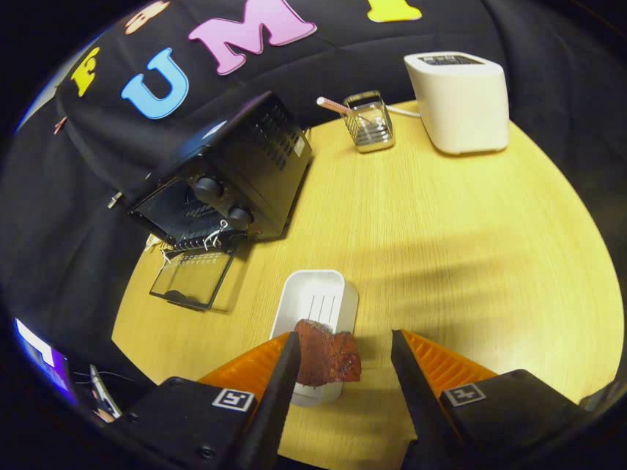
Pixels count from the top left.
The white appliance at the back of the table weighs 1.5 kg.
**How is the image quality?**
Brightly lit, slightly soft, with wide-angle distortion.

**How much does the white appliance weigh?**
The white appliance weighs 1.5 kg.

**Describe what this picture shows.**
A gripper reaches toward a reddish-brown item on a white tray, on a light wooden table with kitchen appliances in front of a dark cloth backdrop.

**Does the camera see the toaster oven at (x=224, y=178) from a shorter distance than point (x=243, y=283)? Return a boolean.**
True

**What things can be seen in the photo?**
There is a black oven with its door open, a white appliance, a small metal basket, a white tray, a reddish-brown item, a wooden table, colourful letters on dark fabric and two gripper fingers.

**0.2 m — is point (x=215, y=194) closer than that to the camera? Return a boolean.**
False

